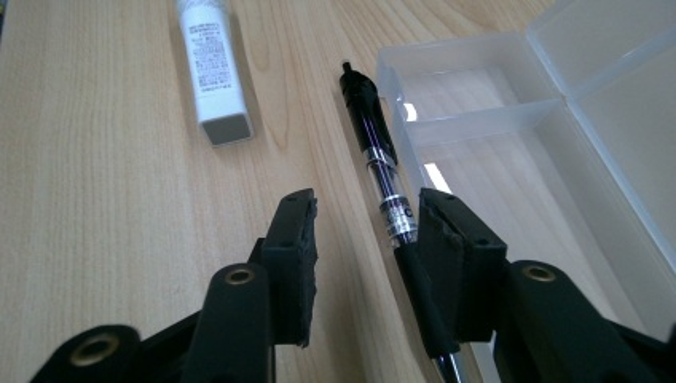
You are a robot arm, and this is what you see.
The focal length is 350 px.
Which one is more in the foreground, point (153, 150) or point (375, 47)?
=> Point (153, 150)
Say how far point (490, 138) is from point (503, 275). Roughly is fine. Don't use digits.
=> One hundred seven millimetres
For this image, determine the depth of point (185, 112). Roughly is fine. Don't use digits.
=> One hundred sixty millimetres
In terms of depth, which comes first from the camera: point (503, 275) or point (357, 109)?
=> Point (503, 275)
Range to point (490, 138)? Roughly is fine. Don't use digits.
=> One hundred sixty millimetres
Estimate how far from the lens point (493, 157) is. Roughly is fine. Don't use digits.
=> One hundred fifty-five millimetres
